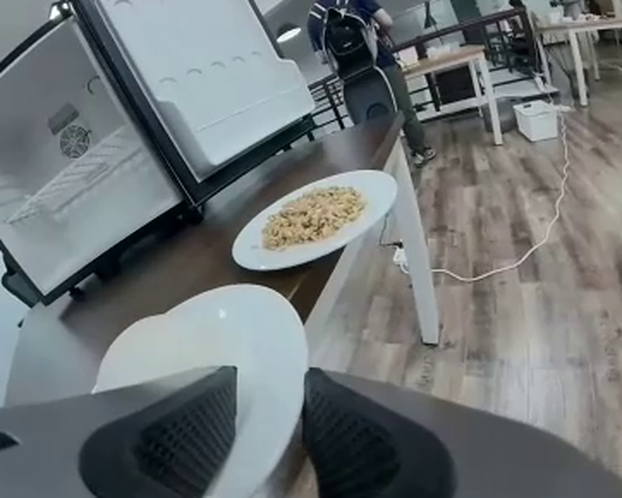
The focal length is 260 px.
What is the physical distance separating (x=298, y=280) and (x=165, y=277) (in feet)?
0.639

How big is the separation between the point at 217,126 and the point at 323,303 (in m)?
0.365

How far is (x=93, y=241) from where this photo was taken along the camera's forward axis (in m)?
0.551

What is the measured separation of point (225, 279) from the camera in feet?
0.708

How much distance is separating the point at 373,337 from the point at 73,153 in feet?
3.770

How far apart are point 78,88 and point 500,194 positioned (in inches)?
73.75

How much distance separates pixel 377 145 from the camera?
1.211ft

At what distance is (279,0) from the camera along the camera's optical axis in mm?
2476

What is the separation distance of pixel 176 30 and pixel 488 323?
1204 mm

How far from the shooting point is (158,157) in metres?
0.368

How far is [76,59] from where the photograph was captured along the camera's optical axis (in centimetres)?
34.7

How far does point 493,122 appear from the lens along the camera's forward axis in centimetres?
167.6

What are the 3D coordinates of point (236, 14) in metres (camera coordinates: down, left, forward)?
(-0.523, 0.150, 0.438)

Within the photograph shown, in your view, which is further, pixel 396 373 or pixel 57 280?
pixel 396 373

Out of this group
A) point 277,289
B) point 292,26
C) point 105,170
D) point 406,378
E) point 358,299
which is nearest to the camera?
point 277,289

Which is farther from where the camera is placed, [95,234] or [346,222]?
[95,234]

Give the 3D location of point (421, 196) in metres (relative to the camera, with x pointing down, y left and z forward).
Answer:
(-0.338, -0.731, 1.647)

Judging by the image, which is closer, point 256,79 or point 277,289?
point 277,289

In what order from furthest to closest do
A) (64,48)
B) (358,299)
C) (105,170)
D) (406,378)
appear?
(358,299) > (406,378) > (105,170) > (64,48)

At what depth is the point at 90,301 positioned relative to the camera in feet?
1.133

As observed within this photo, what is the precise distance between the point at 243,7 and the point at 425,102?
3196 mm

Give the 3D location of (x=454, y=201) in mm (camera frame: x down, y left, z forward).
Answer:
(-274, -856, 1457)

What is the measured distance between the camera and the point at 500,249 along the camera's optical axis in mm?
1043
